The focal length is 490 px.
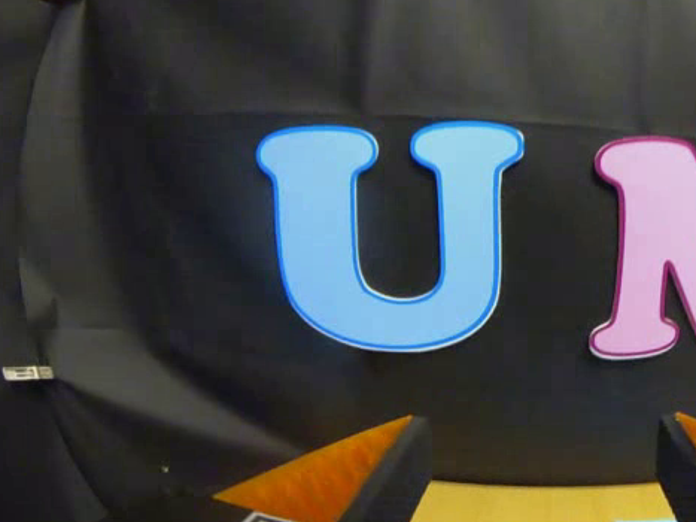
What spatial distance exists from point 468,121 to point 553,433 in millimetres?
492

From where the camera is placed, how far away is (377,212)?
23.24 inches

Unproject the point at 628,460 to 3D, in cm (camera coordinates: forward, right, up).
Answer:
(59.0, 38.2, -36.4)

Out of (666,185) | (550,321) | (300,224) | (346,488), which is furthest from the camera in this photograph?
(300,224)

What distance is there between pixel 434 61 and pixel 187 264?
0.483 metres

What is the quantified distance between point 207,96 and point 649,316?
688 millimetres

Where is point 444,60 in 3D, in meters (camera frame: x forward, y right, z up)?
(0.531, 0.101, 0.272)

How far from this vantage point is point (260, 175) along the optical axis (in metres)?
0.635

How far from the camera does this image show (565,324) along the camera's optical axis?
545mm

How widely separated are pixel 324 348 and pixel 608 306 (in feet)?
1.259

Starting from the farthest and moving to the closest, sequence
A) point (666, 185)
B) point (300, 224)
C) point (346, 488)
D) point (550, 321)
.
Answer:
point (300, 224) > point (550, 321) > point (666, 185) > point (346, 488)

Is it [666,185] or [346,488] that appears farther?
[666,185]

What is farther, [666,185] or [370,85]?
[370,85]

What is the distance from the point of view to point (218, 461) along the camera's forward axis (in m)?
0.783

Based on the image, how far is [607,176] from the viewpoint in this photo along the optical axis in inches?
19.23

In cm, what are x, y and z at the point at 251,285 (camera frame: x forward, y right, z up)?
(68.1, -14.2, -4.1)

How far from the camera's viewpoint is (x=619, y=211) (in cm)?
49.3

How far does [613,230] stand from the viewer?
50.0 cm

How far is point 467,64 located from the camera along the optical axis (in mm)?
523

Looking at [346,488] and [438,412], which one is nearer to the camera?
[346,488]

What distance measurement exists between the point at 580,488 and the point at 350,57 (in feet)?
2.687

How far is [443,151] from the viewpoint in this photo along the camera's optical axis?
545 mm

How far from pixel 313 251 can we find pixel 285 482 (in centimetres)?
51.4
